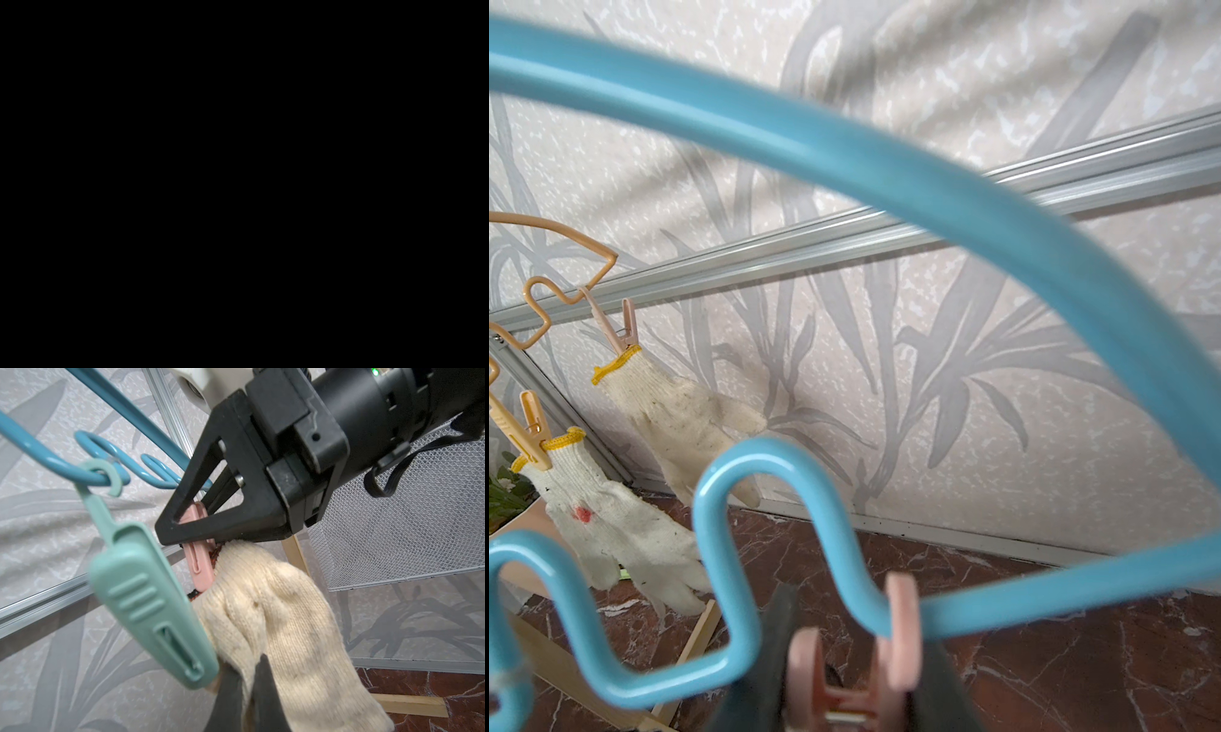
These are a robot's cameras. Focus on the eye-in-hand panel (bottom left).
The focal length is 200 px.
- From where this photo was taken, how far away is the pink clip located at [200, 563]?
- Roughly 12.5 cm
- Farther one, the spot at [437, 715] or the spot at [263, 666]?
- The spot at [437, 715]
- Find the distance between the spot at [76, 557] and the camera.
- Roughly 33.6 cm
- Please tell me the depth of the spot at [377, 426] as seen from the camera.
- Roughly 9.7 cm
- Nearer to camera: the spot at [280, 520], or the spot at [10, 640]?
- The spot at [280, 520]
